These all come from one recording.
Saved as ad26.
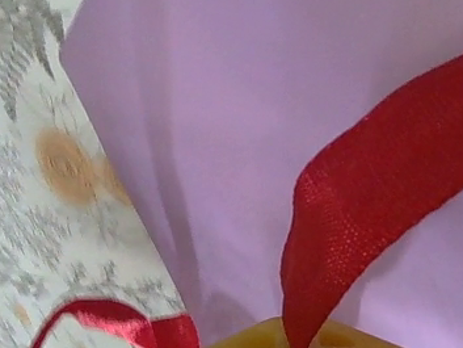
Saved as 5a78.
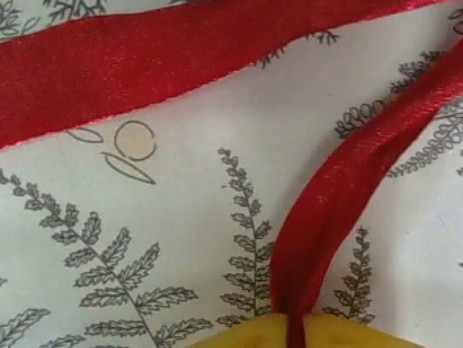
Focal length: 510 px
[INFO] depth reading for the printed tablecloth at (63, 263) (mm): 99
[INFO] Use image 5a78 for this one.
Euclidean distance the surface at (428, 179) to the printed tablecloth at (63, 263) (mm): 68
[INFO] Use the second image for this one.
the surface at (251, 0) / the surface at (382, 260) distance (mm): 51
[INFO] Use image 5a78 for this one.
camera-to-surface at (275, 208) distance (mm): 92
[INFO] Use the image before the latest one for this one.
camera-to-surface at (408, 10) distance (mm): 132
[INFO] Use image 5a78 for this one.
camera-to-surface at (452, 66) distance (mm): 82
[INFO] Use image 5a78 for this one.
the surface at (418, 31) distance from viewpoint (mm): 84
